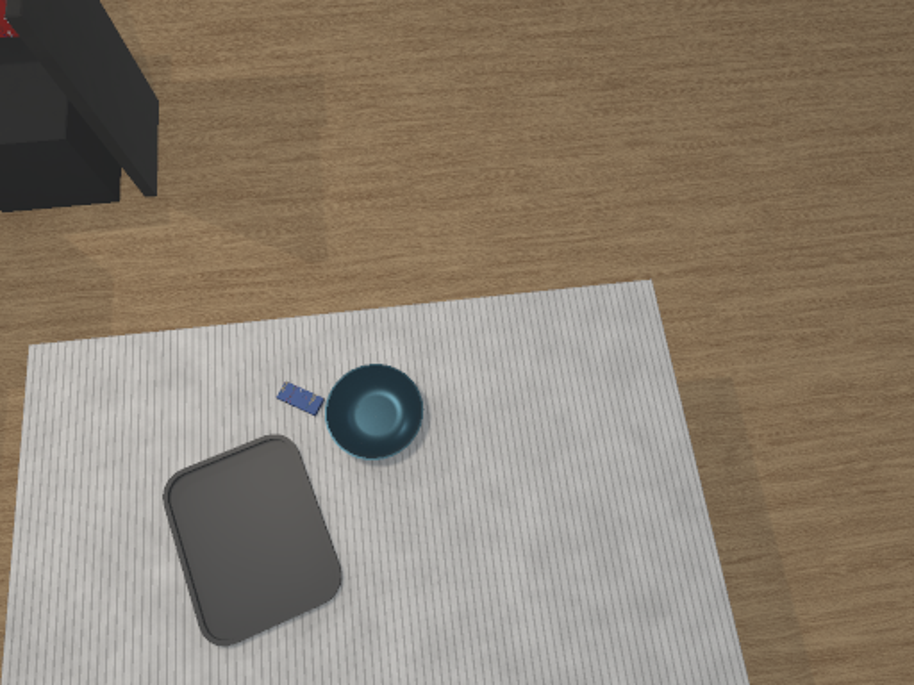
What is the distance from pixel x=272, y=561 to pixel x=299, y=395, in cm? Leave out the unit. 25.7
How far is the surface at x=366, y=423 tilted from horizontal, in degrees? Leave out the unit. 0
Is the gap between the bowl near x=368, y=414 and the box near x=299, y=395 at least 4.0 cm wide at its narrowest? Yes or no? No.
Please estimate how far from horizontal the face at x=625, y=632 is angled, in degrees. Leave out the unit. 0
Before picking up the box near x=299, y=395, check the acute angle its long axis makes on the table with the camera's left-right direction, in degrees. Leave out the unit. 24
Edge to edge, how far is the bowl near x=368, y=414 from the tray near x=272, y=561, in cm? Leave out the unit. 5.9
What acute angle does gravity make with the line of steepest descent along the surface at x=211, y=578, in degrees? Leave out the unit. 90
